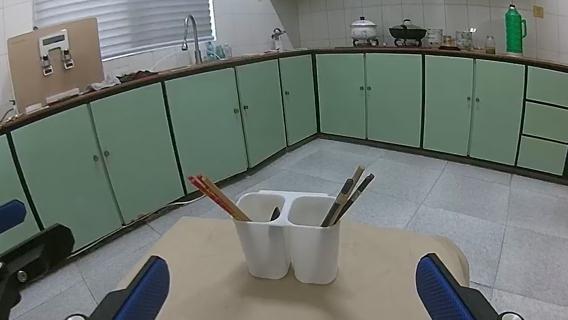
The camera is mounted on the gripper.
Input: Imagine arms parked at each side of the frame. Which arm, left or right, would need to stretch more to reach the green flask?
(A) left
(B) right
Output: (A)
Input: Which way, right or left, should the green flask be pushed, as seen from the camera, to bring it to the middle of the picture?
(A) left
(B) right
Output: (A)
